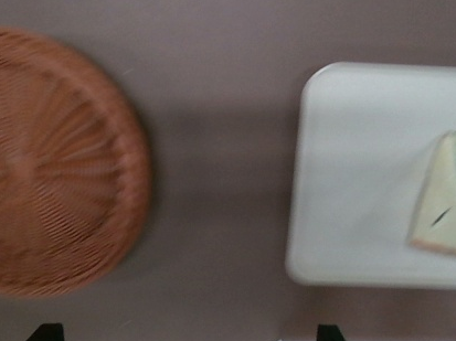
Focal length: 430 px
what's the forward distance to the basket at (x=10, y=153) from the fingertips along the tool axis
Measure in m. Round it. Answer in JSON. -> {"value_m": 0.33}
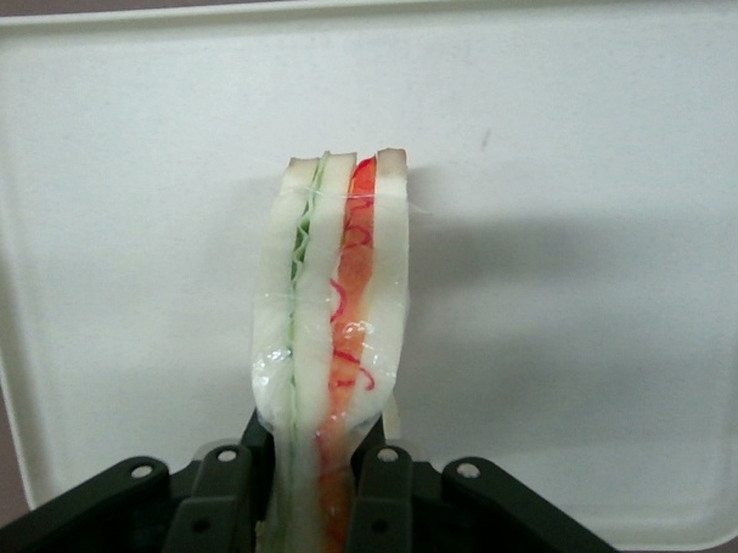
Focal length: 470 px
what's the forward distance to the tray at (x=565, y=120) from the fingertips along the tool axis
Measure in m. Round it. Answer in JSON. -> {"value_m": 0.06}
